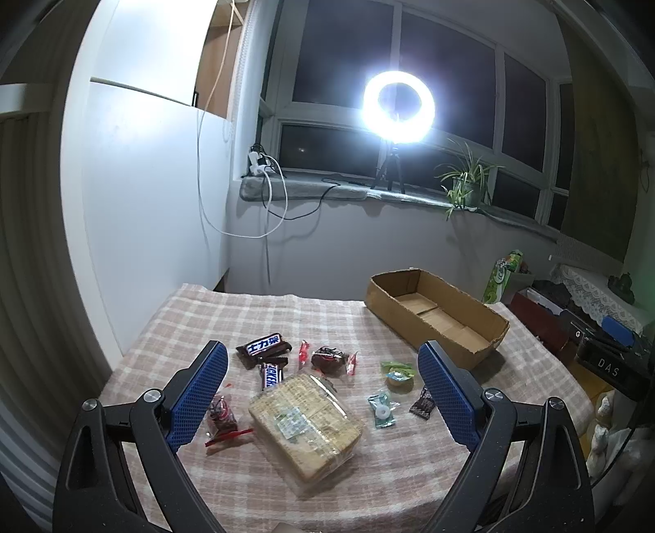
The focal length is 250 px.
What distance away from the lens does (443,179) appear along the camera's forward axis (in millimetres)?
904

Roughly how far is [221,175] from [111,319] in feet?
1.796

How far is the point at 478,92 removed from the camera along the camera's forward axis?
1.218 m

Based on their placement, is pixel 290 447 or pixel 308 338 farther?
pixel 308 338

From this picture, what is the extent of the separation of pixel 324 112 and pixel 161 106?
1247 mm

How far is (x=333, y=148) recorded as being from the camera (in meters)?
1.440

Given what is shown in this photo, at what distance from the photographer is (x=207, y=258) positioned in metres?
0.666

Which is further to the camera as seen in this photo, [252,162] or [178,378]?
[252,162]

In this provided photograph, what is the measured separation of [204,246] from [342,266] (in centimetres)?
48.6

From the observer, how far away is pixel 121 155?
24.0 cm

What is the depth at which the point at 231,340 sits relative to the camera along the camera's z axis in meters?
0.365

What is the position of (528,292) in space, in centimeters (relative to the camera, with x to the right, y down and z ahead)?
(88.4, 8.4, 81.6)

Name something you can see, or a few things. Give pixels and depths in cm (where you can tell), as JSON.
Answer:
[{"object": "dark patterned packet", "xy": [423, 404], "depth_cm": 27.5}, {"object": "small green-lidded cup", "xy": [396, 375], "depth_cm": 31.0}, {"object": "large clear-wrapped cracker pack", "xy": [304, 422]}, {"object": "white ring-shaped sweet", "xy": [382, 409]}, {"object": "red-ended wrapper", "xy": [328, 359], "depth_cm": 32.3}, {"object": "counter", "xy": [196, 311], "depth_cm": 41.4}]

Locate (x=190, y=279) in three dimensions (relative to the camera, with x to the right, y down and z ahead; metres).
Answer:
(-0.323, 0.015, 0.557)

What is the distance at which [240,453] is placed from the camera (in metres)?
0.201

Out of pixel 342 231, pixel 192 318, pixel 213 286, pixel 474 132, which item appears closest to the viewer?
pixel 192 318

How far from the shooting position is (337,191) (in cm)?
79.9

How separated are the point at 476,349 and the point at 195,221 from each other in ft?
2.194
